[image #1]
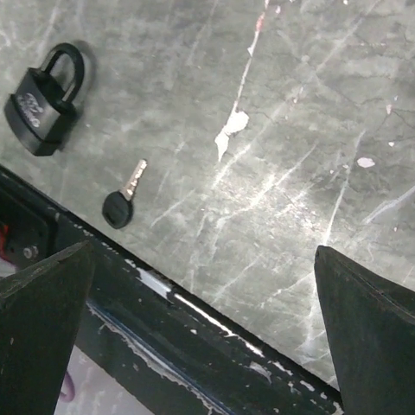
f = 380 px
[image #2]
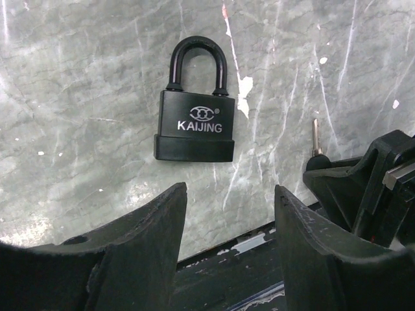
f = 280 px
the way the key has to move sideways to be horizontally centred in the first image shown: right.
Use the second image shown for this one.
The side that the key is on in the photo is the right.
